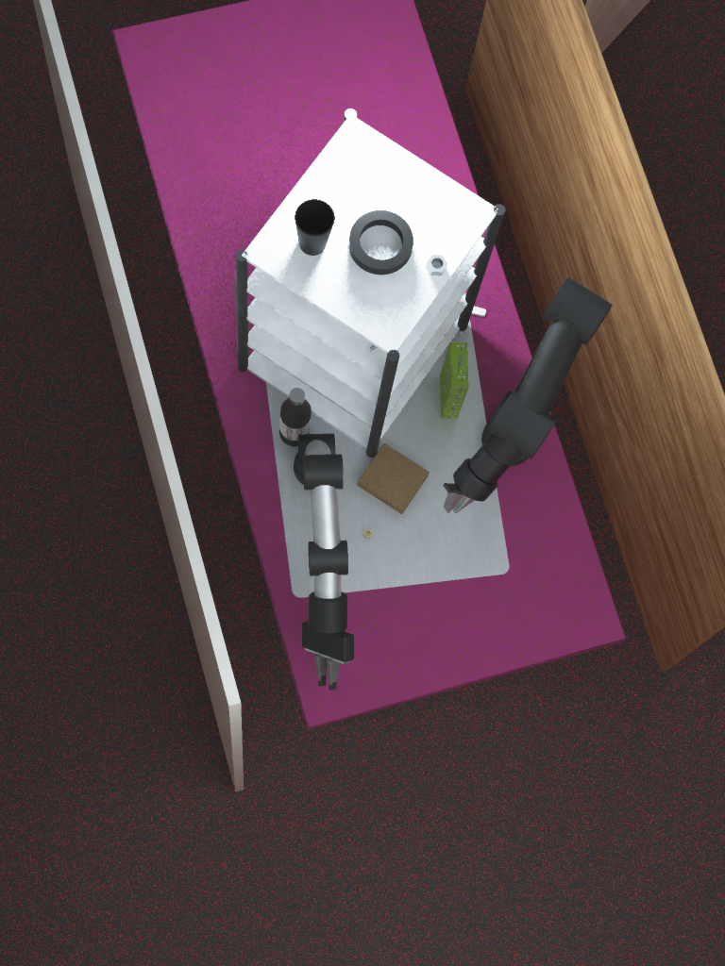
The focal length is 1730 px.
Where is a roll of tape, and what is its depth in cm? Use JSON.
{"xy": [388, 222], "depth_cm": 301.3}
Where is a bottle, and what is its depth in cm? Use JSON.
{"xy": [295, 417], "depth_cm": 334.5}
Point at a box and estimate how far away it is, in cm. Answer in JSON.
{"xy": [393, 478], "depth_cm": 346.1}
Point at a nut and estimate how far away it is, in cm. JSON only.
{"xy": [436, 259], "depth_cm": 301.0}
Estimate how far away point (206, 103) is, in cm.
370.1
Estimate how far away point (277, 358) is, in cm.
339.0
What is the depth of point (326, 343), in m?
3.120
